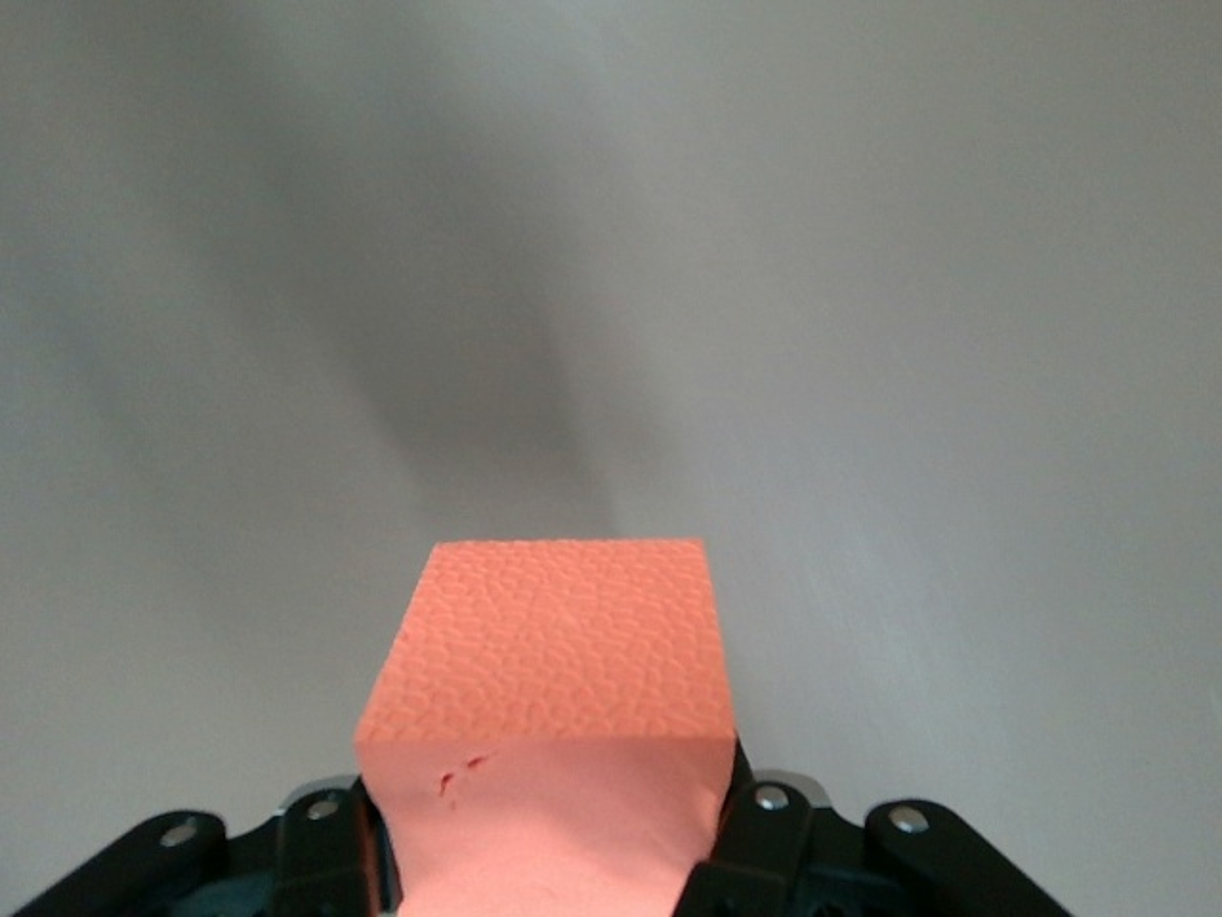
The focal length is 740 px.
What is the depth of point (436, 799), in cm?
11.8
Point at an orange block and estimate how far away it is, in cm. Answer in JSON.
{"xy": [545, 734], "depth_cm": 11.6}
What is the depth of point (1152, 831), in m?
0.296
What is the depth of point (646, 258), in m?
0.275
